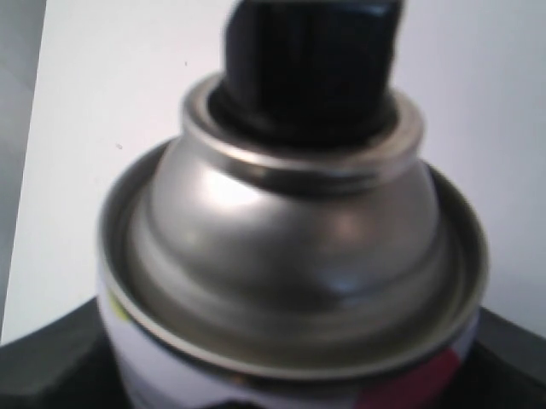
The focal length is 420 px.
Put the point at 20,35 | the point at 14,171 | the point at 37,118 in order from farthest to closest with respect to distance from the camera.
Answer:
1. the point at 14,171
2. the point at 20,35
3. the point at 37,118

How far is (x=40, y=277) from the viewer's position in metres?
0.355

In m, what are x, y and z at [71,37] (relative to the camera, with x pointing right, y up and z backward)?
(-0.148, 0.109, -0.313)

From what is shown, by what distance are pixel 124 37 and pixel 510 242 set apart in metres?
0.241

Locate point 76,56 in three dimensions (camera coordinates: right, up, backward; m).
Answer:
(-0.142, 0.094, -0.309)

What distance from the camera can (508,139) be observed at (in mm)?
126

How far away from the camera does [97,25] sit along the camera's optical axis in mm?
287

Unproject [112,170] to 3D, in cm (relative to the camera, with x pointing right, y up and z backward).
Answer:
(-10.5, 1.0, -27.8)

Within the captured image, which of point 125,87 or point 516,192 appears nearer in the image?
point 516,192

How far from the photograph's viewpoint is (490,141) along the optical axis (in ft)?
0.426

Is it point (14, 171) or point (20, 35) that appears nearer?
point (20, 35)

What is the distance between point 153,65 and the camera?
0.807ft

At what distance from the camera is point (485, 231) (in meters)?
0.131

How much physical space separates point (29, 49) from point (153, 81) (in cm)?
29.7

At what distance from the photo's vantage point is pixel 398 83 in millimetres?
148

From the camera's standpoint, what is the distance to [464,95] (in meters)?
0.134

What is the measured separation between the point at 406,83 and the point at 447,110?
0.017 m

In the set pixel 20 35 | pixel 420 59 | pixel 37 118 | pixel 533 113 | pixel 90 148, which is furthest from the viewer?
pixel 20 35

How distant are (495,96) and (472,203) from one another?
0.109ft

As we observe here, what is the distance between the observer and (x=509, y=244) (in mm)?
127

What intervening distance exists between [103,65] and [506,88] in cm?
24.5

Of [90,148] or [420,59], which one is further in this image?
[90,148]

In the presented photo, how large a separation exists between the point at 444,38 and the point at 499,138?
37 millimetres
